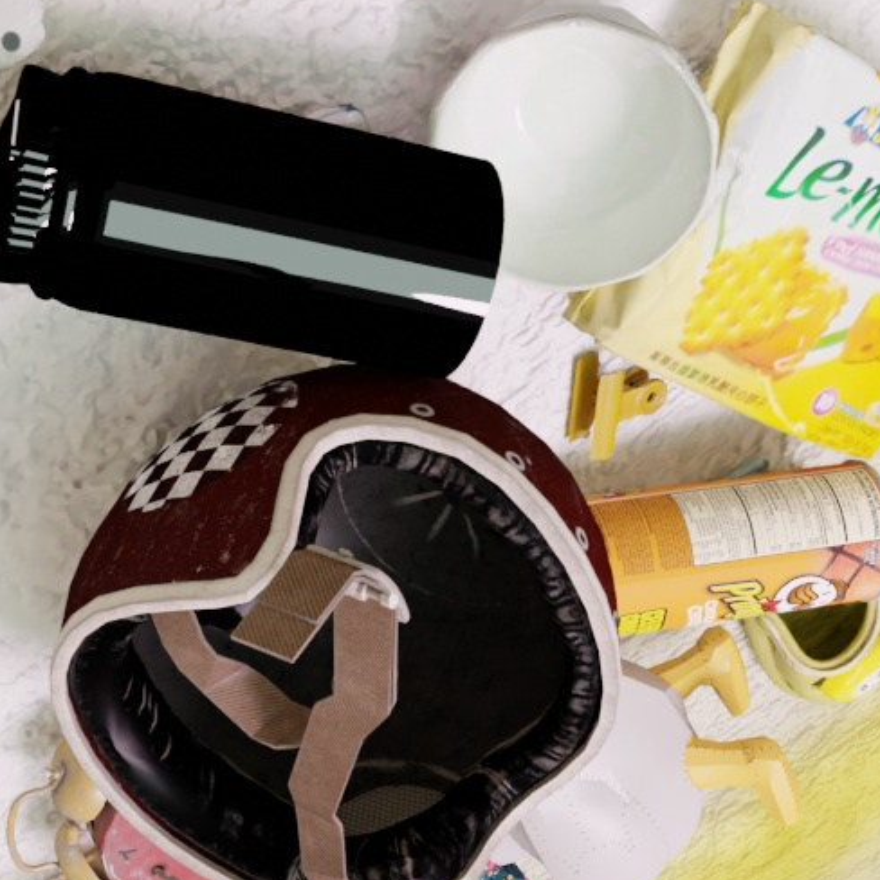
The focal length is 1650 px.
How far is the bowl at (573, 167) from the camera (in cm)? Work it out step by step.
Endpoints: (517, 25), (649, 270)
True size ≈ 11.4 cm
Apparent size = √((649 − 517)² + (270 − 25)²) = 278 px
Depth = focal length × true size / apparent size = 1650 × 11.4 / 278 = 67.7 cm
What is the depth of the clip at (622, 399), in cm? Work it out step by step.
Endpoints: (597, 351), (597, 461)
True size ≈ 5.5 cm
Apparent size = 461 − 351 = 110 px
Depth = focal length × true size / apparent size = 1650 × 5.5 / 110 = 82.5 cm
